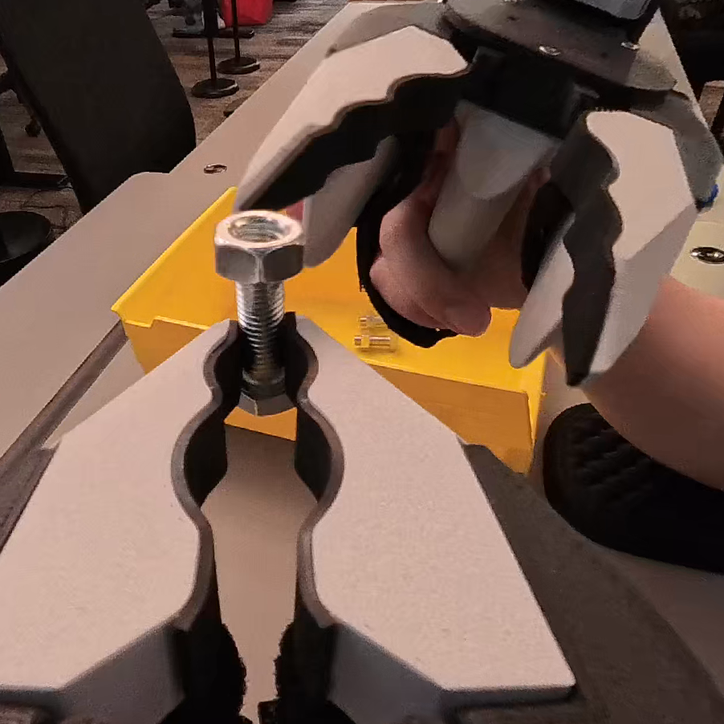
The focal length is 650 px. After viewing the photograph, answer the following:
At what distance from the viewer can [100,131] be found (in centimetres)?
98.7

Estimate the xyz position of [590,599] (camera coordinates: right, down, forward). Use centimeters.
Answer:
(2.5, 2.7, 7.7)

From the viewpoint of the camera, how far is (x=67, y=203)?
2.372 metres

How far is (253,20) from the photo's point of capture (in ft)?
14.401

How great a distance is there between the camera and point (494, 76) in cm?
20.4

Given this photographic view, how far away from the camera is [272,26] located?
4418mm

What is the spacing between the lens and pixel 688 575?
41.9cm

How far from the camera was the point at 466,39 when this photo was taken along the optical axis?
8.02 inches

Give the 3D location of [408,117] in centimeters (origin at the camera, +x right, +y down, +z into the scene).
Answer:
(1.0, -6.6, 17.9)

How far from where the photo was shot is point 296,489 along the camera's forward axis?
45.2cm

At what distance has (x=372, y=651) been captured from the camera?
0.068 metres

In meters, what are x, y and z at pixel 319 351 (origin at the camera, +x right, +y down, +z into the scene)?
(-0.009, -0.002, 0.118)
